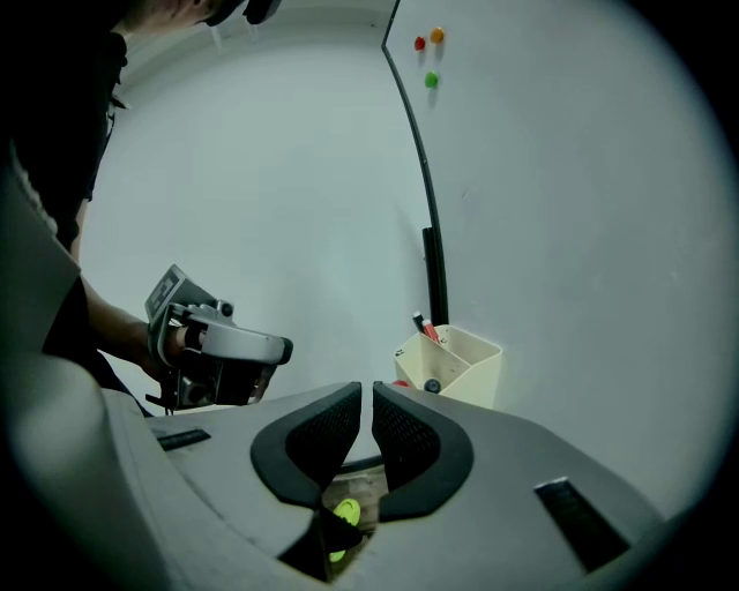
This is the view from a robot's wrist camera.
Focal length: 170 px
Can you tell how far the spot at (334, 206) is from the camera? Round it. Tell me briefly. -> Depth: 0.65 meters.
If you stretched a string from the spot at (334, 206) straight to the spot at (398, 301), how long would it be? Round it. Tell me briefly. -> They're about 0.47 meters apart.
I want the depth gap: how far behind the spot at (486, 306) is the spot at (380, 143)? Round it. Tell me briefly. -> Close to 0.48 meters.
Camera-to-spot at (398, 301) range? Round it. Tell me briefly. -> I'd say 0.72 meters.
